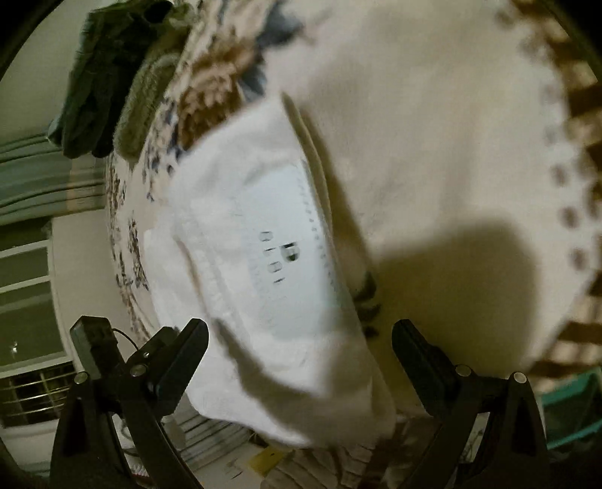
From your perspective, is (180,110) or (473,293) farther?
(180,110)

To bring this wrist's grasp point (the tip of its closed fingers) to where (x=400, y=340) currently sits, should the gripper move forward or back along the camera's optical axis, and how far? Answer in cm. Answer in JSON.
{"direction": "back", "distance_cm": 3.5}

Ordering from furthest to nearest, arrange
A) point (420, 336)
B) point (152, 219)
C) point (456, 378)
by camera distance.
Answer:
1. point (152, 219)
2. point (420, 336)
3. point (456, 378)

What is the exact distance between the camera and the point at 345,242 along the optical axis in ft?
0.378

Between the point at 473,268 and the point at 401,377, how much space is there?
73mm

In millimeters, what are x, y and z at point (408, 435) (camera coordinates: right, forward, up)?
(75, 109, -123)

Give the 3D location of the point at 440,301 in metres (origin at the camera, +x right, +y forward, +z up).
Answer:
(0.065, 0.091, -0.021)

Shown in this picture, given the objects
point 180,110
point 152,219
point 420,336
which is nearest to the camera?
point 420,336

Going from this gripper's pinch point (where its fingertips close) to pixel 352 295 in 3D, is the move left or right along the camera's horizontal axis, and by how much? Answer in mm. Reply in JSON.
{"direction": "right", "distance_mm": 27}

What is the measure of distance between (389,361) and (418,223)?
0.251 ft

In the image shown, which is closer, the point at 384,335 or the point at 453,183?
the point at 453,183

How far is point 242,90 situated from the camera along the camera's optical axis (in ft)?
0.436

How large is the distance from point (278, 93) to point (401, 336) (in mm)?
150

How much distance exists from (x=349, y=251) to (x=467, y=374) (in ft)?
0.266

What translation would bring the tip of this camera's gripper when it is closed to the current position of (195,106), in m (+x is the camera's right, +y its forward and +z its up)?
(-0.101, 0.044, 0.181)

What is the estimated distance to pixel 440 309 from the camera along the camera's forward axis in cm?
9.1

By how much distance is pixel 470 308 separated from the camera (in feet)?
0.268

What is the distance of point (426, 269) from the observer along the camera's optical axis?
3.65 inches

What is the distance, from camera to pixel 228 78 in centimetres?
13.9

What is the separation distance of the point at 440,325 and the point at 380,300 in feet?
0.111

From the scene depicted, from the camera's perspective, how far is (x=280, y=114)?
0.326 ft

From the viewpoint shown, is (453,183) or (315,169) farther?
(315,169)

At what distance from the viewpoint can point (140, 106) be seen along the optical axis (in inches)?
10.33

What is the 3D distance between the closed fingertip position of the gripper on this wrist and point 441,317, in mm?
76

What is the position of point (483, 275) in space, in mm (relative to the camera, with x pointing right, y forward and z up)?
(79, 76, -9)

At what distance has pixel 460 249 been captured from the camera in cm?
8.1

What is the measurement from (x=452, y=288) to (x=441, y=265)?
0.012 m
